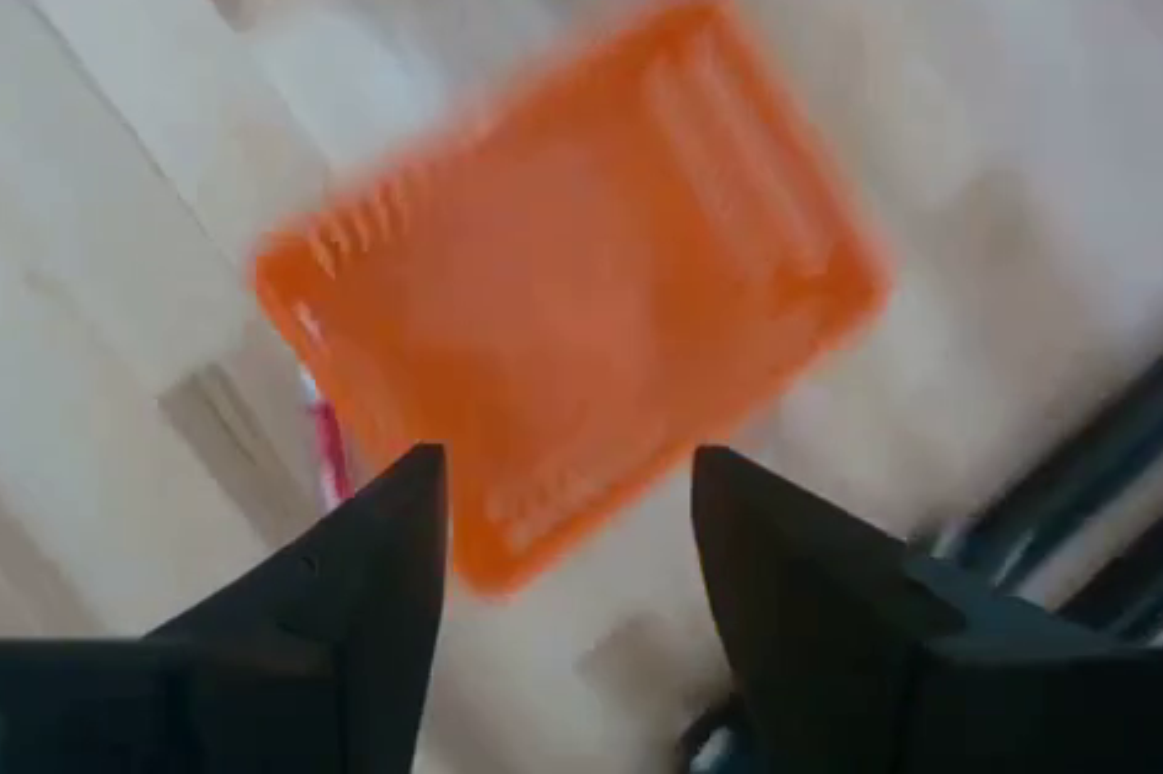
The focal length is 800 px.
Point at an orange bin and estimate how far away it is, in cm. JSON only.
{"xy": [567, 343], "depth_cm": 27.8}
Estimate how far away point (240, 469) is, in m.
0.261
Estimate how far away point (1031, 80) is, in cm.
31.0
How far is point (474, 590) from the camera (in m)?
0.274
